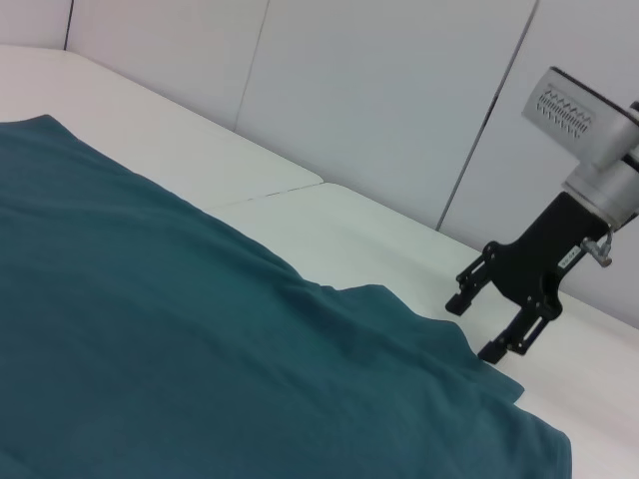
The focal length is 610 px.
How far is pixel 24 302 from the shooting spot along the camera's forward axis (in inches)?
15.98

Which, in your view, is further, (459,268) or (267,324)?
(459,268)

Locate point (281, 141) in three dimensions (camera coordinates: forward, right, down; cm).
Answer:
(95.4, -5.0, -16.0)

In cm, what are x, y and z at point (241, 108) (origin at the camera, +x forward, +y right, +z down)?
(97.7, -11.5, -21.6)

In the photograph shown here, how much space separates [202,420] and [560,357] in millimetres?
397

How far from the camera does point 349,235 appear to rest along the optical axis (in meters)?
0.728

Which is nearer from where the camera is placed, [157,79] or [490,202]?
[490,202]

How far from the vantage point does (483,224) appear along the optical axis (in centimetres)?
82.5

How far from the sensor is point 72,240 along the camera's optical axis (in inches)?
19.58

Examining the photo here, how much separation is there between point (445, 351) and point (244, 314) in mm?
176

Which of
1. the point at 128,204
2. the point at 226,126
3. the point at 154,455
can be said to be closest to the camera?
the point at 154,455

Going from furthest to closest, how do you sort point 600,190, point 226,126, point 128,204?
point 226,126
point 128,204
point 600,190

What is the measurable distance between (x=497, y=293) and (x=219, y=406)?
43.4cm

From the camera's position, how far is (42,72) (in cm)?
93.3

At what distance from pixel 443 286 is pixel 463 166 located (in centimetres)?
21.6

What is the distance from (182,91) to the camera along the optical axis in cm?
102.9

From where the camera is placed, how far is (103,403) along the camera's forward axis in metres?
0.346

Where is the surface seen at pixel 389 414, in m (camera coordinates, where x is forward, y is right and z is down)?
(0.424, 0.053, 0.120)

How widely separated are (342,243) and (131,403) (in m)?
0.378

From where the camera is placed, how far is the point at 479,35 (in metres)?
0.772

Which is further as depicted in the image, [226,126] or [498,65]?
[226,126]

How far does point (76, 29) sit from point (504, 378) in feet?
3.209

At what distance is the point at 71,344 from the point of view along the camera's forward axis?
38.3 centimetres
